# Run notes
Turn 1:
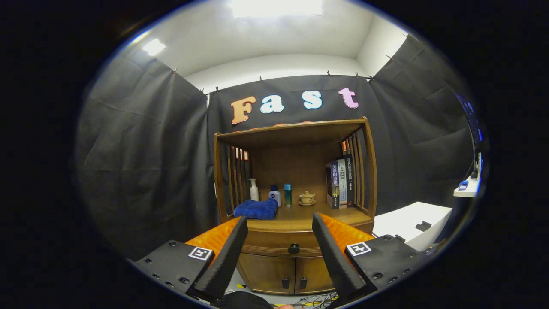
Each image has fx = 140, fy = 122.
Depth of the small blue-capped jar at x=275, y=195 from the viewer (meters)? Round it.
I'd estimate 0.74 m.
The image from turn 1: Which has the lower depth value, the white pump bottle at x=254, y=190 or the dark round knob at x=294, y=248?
Looks like the dark round knob.
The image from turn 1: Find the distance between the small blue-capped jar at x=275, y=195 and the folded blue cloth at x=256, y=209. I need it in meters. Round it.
Roughly 0.21 m.
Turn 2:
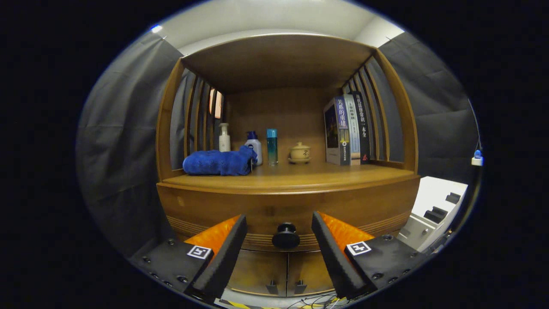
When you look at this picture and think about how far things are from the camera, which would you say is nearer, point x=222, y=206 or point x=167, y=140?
That's point x=222, y=206.
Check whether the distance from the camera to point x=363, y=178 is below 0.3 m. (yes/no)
yes
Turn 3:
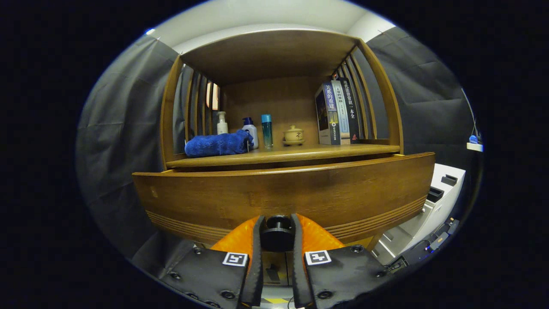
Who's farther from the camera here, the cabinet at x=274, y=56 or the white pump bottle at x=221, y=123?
The white pump bottle sits farther back.
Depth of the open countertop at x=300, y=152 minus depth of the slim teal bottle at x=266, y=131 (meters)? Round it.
Roughly -0.29 m.
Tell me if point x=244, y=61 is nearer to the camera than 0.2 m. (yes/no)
no
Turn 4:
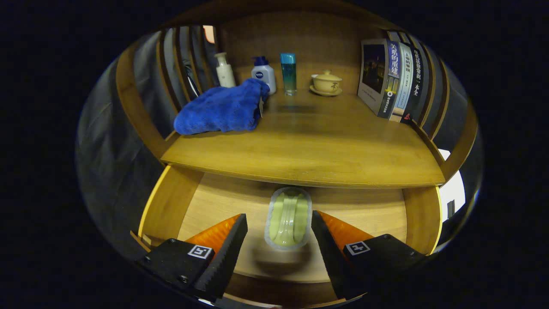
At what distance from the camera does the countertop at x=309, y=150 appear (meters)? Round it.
Maybe 0.19 m.
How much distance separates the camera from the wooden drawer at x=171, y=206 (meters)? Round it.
It's about 0.20 m away.
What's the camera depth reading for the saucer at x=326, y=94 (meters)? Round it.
0.32 m or so.
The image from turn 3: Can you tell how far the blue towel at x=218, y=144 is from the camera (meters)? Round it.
Somewhere near 0.33 m.
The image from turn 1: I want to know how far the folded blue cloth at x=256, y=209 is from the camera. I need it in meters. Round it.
It's about 0.54 m away.
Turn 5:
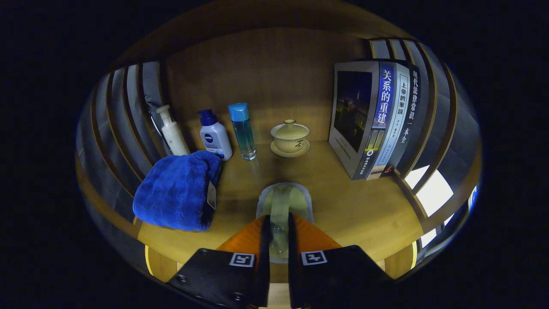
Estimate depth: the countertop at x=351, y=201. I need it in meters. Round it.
I'd estimate 0.21 m.
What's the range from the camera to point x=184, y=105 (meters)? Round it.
About 0.30 m from the camera.
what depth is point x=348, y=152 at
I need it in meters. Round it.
Somewhere near 0.27 m.
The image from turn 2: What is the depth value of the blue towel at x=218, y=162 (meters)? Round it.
It's roughly 0.30 m from the lens.
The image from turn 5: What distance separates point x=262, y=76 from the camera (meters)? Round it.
It's about 0.27 m away.
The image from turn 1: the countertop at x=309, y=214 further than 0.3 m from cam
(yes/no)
yes
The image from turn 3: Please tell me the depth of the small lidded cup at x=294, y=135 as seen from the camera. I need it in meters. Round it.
0.53 m or so.
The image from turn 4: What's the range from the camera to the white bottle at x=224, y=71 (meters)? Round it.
Somewhere near 0.30 m.
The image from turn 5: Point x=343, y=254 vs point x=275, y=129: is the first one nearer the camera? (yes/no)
yes
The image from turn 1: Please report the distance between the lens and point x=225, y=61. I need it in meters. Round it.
2.41 m.
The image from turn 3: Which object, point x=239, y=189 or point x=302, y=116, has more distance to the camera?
That would be point x=302, y=116.
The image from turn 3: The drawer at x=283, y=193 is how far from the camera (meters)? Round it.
0.16 m.
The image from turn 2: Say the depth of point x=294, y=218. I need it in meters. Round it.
Roughly 0.21 m from the viewpoint.
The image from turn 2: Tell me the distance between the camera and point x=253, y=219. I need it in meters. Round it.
It's 0.21 m away.
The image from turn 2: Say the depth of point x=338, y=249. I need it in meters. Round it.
Depth: 0.07 m.
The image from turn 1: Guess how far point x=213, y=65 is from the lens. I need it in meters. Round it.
I'd say 2.49 m.
